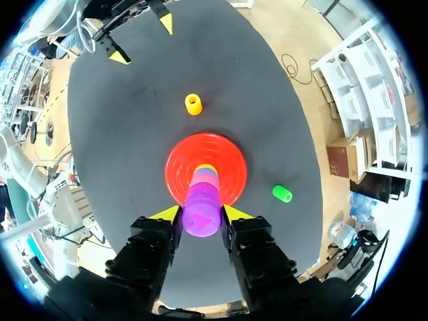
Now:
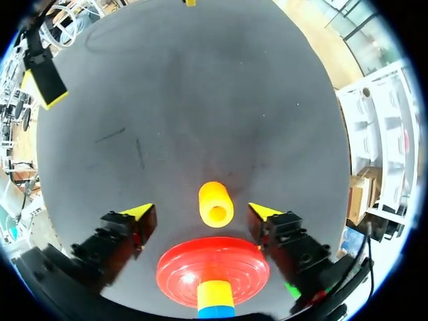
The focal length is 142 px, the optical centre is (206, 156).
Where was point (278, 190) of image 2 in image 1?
[229, 101]
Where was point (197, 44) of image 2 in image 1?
[179, 44]
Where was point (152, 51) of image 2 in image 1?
[156, 50]
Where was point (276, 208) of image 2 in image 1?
[231, 111]
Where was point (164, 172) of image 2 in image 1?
[170, 100]
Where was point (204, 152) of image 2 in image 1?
[188, 88]
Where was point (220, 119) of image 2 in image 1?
[193, 74]
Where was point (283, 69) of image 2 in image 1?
[225, 46]
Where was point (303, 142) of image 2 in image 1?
[240, 77]
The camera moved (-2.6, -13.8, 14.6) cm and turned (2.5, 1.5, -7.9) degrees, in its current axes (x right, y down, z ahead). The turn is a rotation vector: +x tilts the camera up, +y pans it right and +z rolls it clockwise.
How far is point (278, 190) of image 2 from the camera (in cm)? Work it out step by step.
In image 1: (229, 101)
Lens distortion: too large to triangulate
Depth: about 14.6 cm
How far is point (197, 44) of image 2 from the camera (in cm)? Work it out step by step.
In image 1: (179, 44)
Lens distortion: too large to triangulate
Depth: about 14.2 cm
